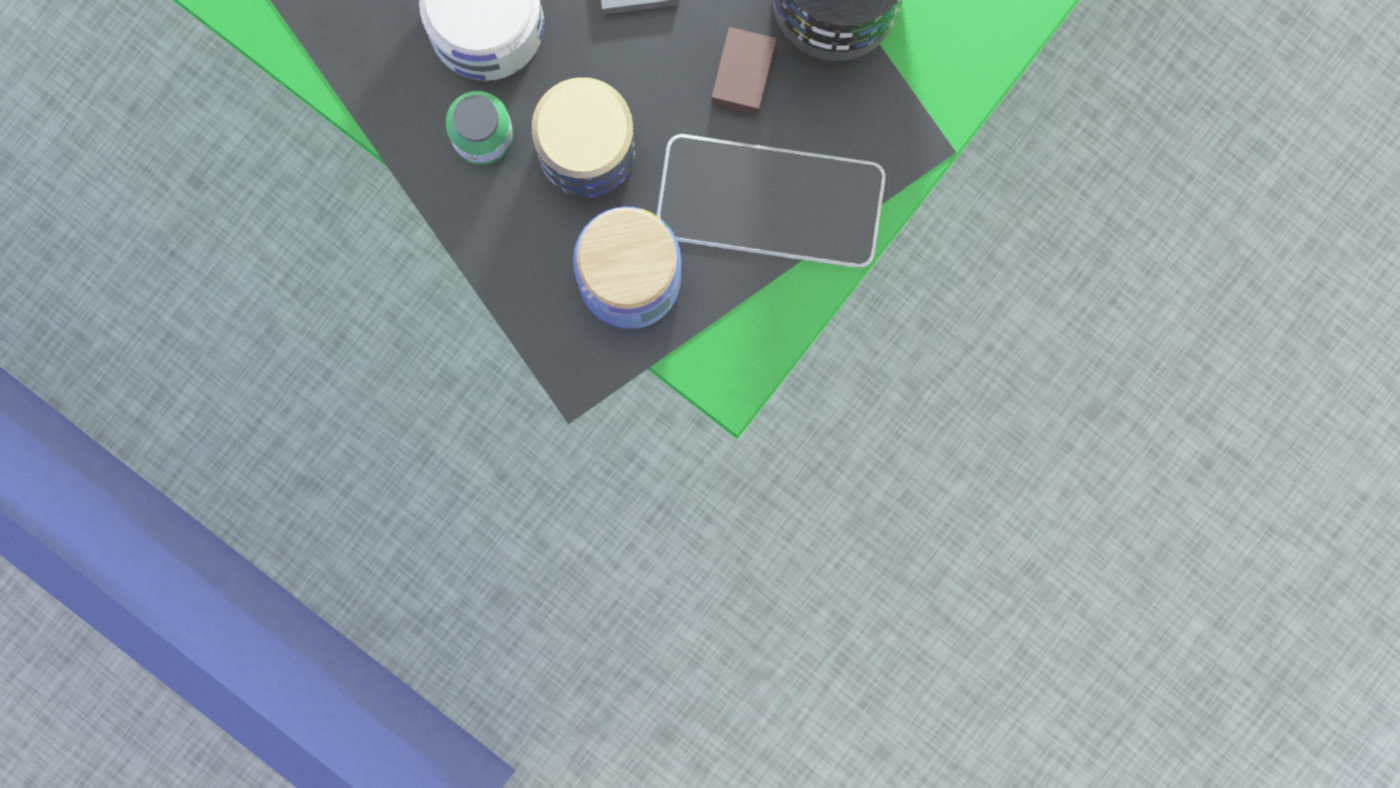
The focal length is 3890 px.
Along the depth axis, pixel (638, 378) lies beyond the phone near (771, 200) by 0.76 m.
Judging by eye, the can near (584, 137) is 2.54 m from the camera.
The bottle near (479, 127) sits 2.57 m from the camera.
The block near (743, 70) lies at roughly 2.63 m from the camera.
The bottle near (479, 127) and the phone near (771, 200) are 0.21 m apart.
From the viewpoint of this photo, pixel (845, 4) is 2.43 m away.
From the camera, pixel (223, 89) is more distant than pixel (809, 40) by 0.82 m.
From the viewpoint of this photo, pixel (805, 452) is 3.41 m away.
